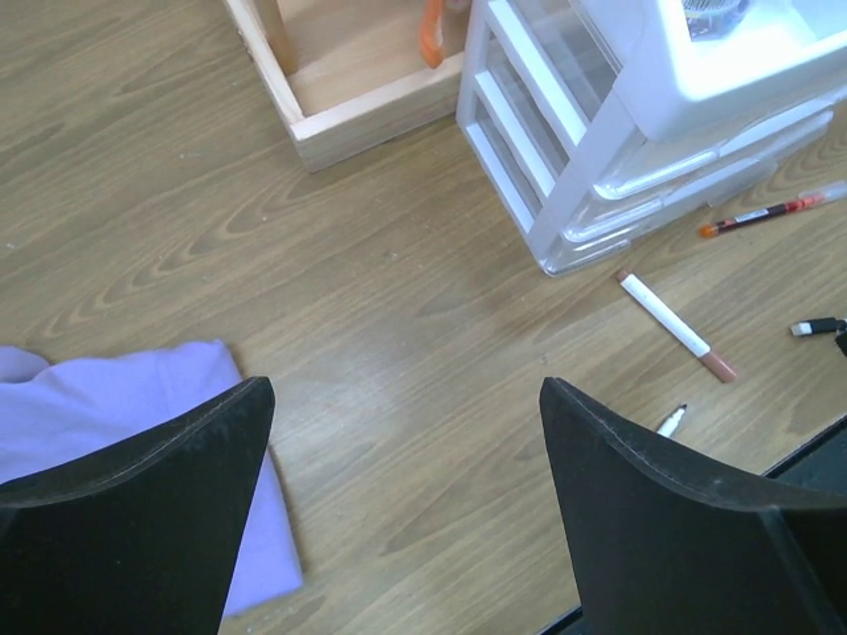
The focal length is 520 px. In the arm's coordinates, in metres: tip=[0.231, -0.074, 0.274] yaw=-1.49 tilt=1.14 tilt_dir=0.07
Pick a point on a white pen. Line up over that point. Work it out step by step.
White pen: at (671, 420)
Where the gripper would land: (412, 435)
Offset right in the image ≈ 0.202 m
Offset up in the image ≈ 0.011 m
Image right, in the arm's axes = (cos(yaw), sin(yaw)) = (cos(-1.49), sin(-1.49)) = (0.081, -0.997)
Image up, in the arm's axes = (-sin(yaw), cos(yaw)) = (0.997, 0.081)
Move = offset right × image right + offset up × image up = 0.202 × (0.081, -0.997) + 0.011 × (0.997, 0.081) = (0.027, -0.201) m
Target = tip + move = (0.231, -0.074) + (0.027, -0.201) = (0.258, -0.275) m
Length of the move = √(0.027² + (-0.201)²) = 0.203 m
Lined up before moving (within 0.02 m)? 0.203 ≥ 0.02, so no
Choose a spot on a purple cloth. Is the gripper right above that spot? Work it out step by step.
Purple cloth: at (66, 410)
Where the gripper would land: (412, 435)
Offset right in the image ≈ -0.234 m
Offset up in the image ≈ 0.013 m
Image right, in the arm's axes = (cos(yaw), sin(yaw)) = (cos(-1.49), sin(-1.49)) = (0.081, -0.997)
Image up, in the arm's axes = (-sin(yaw), cos(yaw)) = (0.997, 0.081)
Move = offset right × image right + offset up × image up = -0.234 × (0.081, -0.997) + 0.013 × (0.997, 0.081) = (-0.006, 0.234) m
Target = tip + move = (0.231, -0.074) + (-0.006, 0.234) = (0.225, 0.160) m
Length of the move = √((-0.006)² + 0.234²) = 0.234 m
Lined up (within 0.02 m)? 0.234 ≥ 0.02, so no
